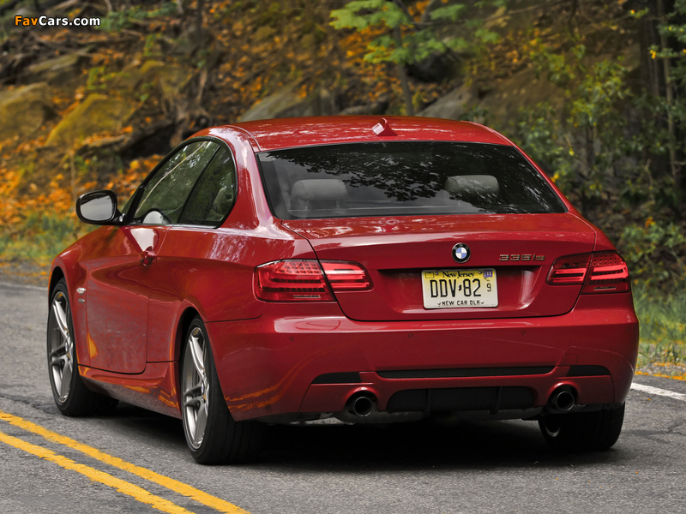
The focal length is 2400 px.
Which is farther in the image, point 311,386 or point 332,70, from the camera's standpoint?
point 332,70

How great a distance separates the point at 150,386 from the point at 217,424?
1632mm

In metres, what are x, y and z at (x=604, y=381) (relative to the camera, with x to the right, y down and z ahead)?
(1.20, 0.57, 11.01)

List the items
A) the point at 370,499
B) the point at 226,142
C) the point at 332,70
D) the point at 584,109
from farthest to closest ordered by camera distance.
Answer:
the point at 332,70 > the point at 584,109 > the point at 226,142 > the point at 370,499

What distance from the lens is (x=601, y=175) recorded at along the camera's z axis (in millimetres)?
29328

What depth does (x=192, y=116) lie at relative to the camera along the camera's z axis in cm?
4972

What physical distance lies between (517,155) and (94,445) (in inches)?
106

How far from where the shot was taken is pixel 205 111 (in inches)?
1965

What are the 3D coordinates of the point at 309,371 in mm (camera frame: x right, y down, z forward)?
(-146, 494, 10375)

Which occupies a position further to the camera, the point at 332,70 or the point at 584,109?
the point at 332,70

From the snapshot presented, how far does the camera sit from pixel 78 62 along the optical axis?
186 feet

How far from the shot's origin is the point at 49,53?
58.1 metres

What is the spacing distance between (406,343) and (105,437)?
3.29 meters

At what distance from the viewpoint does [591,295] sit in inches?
431

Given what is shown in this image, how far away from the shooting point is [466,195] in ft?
38.0

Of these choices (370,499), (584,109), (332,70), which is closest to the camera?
(370,499)

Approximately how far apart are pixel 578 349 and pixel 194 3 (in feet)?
143

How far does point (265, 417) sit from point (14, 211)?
38.2 m

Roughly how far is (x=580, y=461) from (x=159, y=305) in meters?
2.32

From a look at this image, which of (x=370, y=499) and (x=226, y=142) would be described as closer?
(x=370, y=499)

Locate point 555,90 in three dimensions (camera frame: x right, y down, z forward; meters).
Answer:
(3.13, -2.46, 35.50)

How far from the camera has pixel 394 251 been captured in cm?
1044

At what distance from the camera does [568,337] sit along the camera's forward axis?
1074 cm
